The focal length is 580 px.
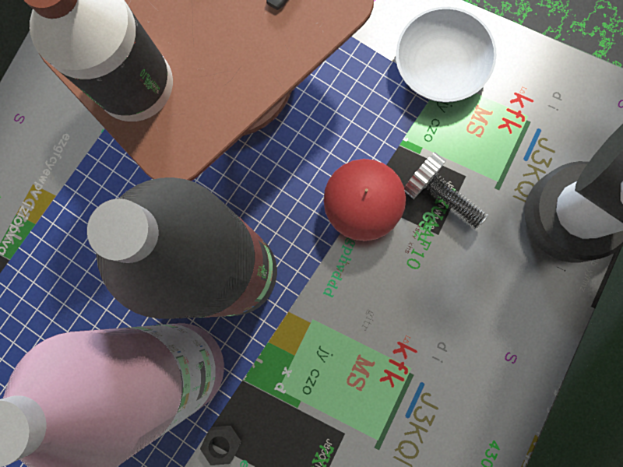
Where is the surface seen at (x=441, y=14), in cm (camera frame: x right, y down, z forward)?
(13.2, -22.3, 58.8)

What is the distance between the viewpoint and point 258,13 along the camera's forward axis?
492 mm

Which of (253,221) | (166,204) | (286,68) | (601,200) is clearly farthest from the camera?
(253,221)

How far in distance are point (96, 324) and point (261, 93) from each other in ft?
0.96

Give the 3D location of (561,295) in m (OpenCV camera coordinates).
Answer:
(0.246, 0.061, 0.568)

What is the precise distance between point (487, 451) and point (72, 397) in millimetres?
403

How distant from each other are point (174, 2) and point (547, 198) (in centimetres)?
38.2

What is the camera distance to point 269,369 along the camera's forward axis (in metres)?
0.57

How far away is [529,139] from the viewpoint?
0.59 m

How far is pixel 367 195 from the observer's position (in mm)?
517

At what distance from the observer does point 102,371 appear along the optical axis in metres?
0.33

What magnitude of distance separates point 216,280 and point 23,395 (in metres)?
0.12

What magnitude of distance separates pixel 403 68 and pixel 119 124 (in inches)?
11.24

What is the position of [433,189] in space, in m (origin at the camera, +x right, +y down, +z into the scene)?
(0.119, -0.043, 0.562)

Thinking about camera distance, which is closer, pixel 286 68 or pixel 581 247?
pixel 286 68

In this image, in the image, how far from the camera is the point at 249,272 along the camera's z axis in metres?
0.41

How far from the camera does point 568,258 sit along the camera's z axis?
550 millimetres

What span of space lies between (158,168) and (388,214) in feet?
0.67

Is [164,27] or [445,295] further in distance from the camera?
[445,295]

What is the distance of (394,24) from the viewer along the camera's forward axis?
2.014 feet

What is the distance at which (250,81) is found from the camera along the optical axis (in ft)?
1.59

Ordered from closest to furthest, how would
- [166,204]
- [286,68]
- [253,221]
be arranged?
[166,204] → [286,68] → [253,221]

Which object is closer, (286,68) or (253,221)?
(286,68)
